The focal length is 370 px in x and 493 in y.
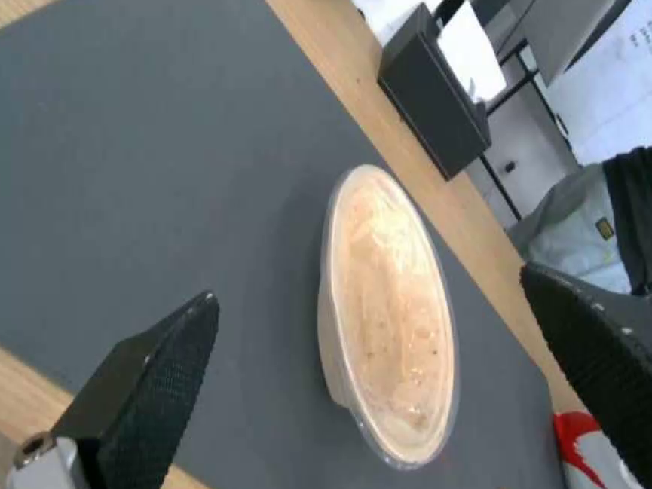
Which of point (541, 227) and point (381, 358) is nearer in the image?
point (381, 358)

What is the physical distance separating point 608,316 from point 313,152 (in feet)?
1.12

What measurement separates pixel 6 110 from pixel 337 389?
0.24 m

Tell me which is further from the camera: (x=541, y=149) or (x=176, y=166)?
(x=541, y=149)

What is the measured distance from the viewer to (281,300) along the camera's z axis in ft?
0.97

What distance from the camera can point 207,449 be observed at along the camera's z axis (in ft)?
0.70

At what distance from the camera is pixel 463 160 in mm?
643

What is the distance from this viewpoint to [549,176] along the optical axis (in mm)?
2573

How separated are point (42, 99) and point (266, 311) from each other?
0.563 feet

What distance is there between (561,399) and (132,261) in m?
0.77

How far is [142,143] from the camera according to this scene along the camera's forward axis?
25.9 cm

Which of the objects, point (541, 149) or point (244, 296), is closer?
point (244, 296)

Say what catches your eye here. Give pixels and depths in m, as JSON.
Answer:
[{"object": "bowl", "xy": [388, 313], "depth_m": 0.344}]

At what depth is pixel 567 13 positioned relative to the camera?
1371 mm

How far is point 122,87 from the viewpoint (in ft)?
0.87

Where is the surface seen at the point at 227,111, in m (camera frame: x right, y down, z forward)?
(-0.088, -0.089, 0.331)

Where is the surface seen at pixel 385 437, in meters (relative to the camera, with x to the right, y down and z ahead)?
(0.039, 0.094, 0.235)

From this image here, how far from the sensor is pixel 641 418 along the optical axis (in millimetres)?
72
